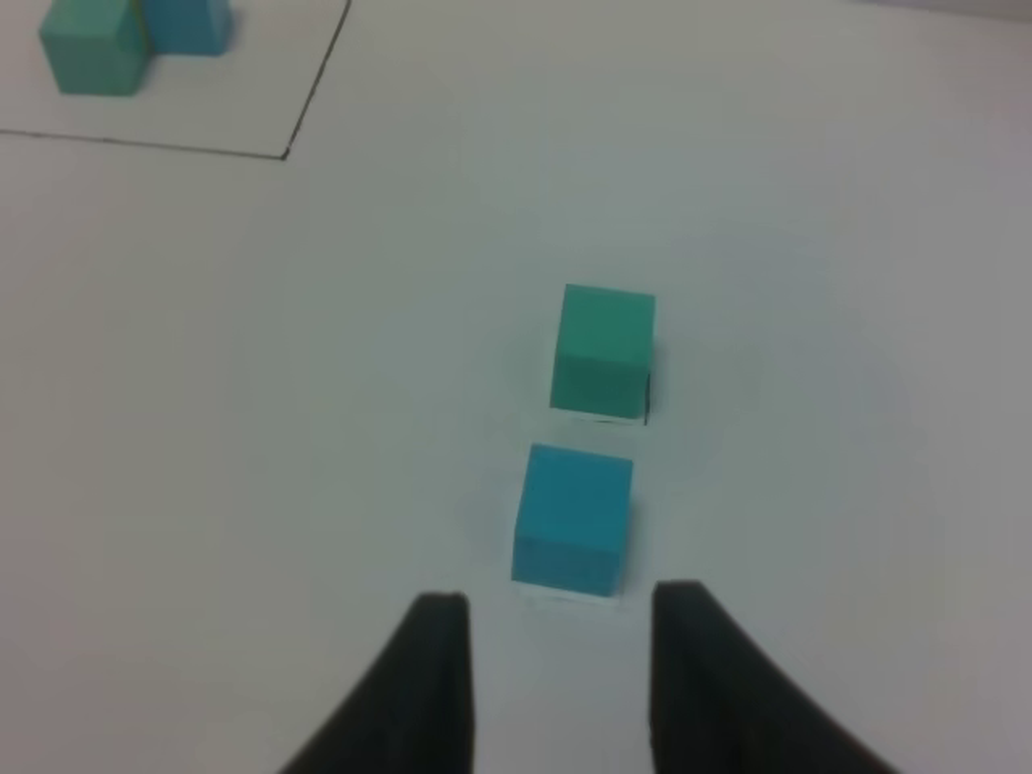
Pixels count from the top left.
the teal-green cube at pixel (603,349) width - 1.6 in.
the blue cube at pixel (573,518) real width - 1.6 in.
which farther the template at pixel (115,39) vs the blue cube at pixel (573,518) - The template.
distance camera to the teal-green cube at pixel (603,349) - 16.3 in.
